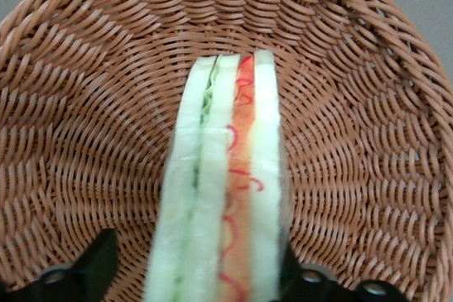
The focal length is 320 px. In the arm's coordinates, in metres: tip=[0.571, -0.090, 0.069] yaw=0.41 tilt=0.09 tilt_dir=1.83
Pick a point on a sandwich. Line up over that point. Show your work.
Sandwich: at (217, 208)
Going straight down, the gripper lands at: (195, 239)
Error right in the picture ≈ 0.011 m
Error up in the picture ≈ 0.028 m
Picture right, in the arm's axes = (cos(yaw), sin(yaw)) = (cos(0.41), sin(0.41)) = (0.917, 0.399)
Picture up, in the arm's axes = (-sin(yaw), cos(yaw)) = (-0.399, 0.917)
Move = error right × picture right + error up × picture up = 0.011 × (0.917, 0.399) + 0.028 × (-0.399, 0.917) = (-0.001, 0.030) m
New position = tip + move = (0.571, -0.090) + (-0.001, 0.030) = (0.570, -0.060) m
Length of the move = √((-0.001)² + 0.030²) = 0.030 m
Lined up before moving (within 0.02 m)? 0.030 ≥ 0.02, so no
